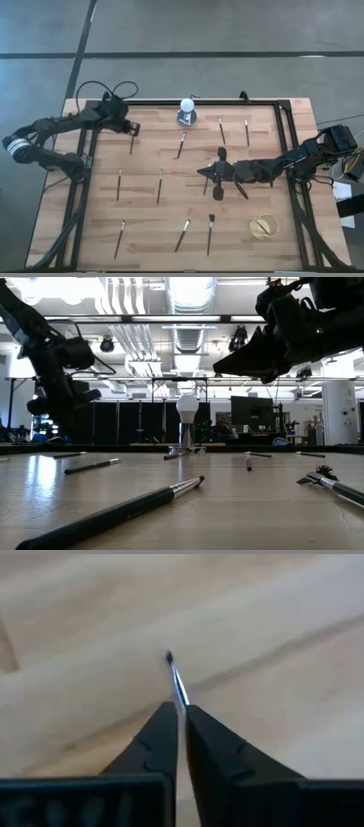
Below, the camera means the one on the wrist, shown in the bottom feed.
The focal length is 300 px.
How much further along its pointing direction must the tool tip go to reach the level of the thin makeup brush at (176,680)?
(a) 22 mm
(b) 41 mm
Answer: b
